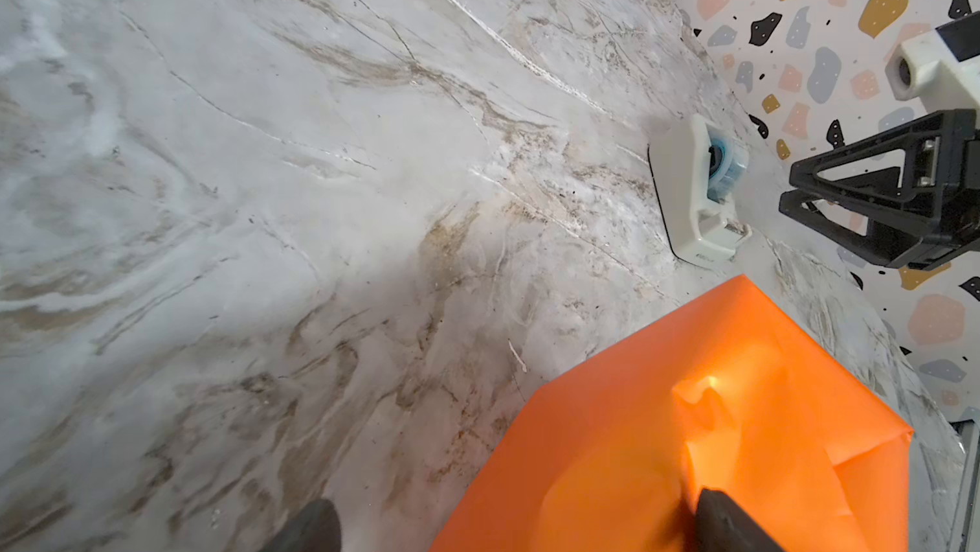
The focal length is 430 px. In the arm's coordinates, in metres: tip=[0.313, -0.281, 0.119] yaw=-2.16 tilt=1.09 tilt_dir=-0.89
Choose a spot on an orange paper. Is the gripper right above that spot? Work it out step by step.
Orange paper: pixel (718, 402)
Where the gripper would land: (390, 535)
Gap right in the picture ≈ 0.046 m
Gap up in the picture ≈ 0.025 m
Picture right, in the arm's axes = (cos(yaw), sin(yaw)) = (cos(-2.16), sin(-2.16)) = (-0.556, -0.831)
Picture up, in the arm's axes = (-sin(yaw), cos(yaw)) = (0.831, -0.556)
Move = gap right · picture right + gap up · picture up = 0.046 · (-0.556, -0.831) + 0.025 · (0.831, -0.556) = (-0.005, -0.052) m
Goal = tip + move = (0.313, -0.281) + (-0.005, -0.052) = (0.308, -0.333) m
Length of the move = √((-0.005)² + (-0.052)²) = 0.052 m
Lined up (within 0.02 m)? 0.052 ≥ 0.02, so no
